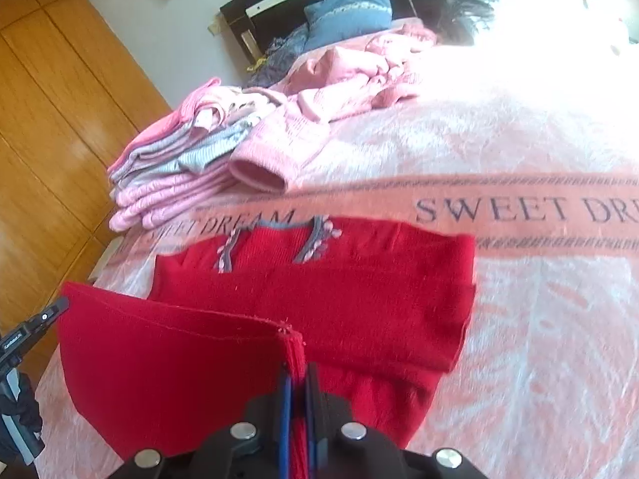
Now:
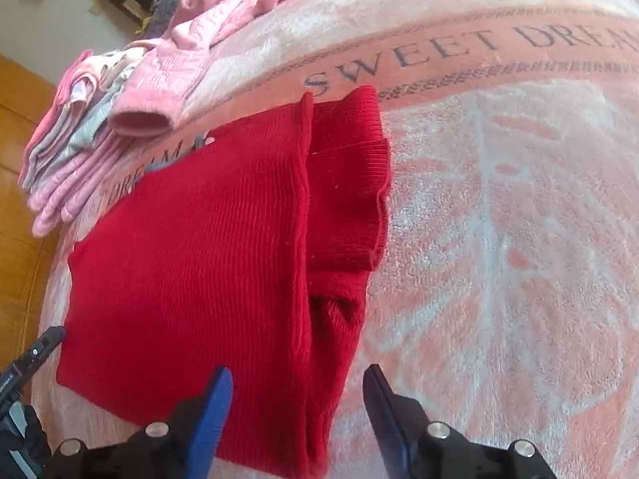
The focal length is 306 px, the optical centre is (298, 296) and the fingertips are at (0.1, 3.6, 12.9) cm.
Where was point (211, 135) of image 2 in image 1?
[330, 222]
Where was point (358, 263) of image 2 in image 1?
[440, 368]
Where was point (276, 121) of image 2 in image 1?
[395, 238]
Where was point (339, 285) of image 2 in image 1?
[423, 378]
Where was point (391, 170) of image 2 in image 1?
[472, 308]
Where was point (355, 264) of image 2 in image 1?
[438, 368]
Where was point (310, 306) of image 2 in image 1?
[398, 388]
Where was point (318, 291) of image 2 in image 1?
[408, 378]
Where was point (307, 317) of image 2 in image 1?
[396, 395]
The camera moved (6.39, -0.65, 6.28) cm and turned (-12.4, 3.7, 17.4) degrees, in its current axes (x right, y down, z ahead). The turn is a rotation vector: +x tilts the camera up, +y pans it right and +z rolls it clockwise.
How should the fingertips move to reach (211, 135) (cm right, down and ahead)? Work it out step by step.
Same point in image 1: (330, 222)
Lens distortion: too large to triangulate
Estimated depth ≈ 26.9 cm
Right of the camera ≈ -8.7 cm
Down from the camera ≈ -16.2 cm
Offset = (right, down, depth) - fingertips = (-8.7, -16.2, 26.9) - (0.1, 3.6, 12.9) = (-8.8, -19.8, 14.0) cm
Between the fingers? no
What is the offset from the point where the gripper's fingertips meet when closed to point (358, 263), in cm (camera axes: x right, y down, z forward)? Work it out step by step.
Same point in image 1: (440, 368)
Lens distortion: too large to triangulate
Estimated depth ≈ 14.7 cm
Right of the camera = (x - centre x) * depth / focal length = (358 - 298) * 14.7 / 306 = 2.9 cm
Down from the camera = (y - centre y) * depth / focal length = (263 - 296) * 14.7 / 306 = -1.6 cm
Offset = (right, down, depth) - fingertips = (2.9, -1.6, 14.7) - (0.1, 3.6, 12.9) = (2.8, -5.2, 1.8) cm
Between the fingers? no
